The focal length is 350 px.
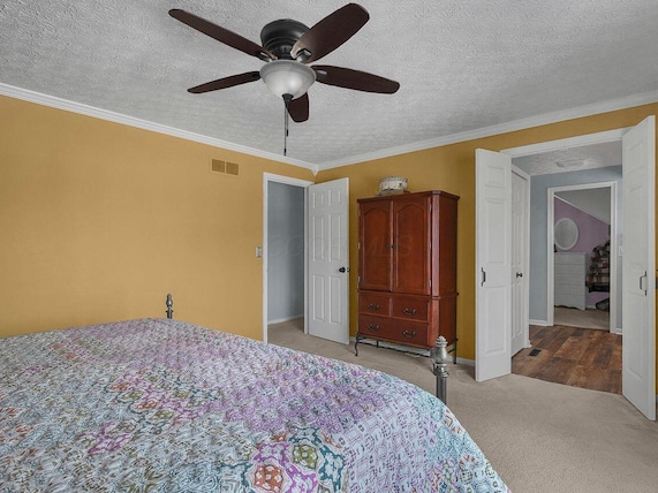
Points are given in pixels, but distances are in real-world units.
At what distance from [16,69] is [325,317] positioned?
3.81m

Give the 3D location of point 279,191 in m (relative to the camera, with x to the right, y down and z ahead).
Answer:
(-0.86, -0.96, 6.16)

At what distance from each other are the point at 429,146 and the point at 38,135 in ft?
11.9

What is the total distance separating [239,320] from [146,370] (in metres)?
2.68

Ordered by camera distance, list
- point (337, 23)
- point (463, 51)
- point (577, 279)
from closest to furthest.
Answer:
1. point (337, 23)
2. point (463, 51)
3. point (577, 279)

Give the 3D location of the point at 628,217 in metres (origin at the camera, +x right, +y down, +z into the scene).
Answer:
(2.40, -0.24, 2.75)

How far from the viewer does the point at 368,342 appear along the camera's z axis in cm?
423

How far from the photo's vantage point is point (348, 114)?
318cm

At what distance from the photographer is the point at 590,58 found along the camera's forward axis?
2.22 meters

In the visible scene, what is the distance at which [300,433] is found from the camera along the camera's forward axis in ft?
3.20

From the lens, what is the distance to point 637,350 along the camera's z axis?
8.54 feet

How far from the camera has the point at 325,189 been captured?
4765 millimetres

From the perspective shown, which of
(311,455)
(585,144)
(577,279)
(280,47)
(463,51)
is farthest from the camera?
(577,279)

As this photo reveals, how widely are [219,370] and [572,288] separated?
749 cm

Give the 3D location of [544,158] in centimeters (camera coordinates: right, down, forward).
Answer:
(251, -103, 402)

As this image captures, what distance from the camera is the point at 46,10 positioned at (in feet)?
6.02

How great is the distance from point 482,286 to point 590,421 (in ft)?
4.20

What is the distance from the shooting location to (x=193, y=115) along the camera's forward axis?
10.8 feet

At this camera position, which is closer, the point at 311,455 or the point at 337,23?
the point at 311,455

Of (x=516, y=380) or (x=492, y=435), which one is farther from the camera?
(x=516, y=380)

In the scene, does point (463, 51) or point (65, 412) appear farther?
point (463, 51)

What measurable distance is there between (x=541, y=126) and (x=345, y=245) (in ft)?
8.14

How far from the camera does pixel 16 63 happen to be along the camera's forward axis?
7.82 feet
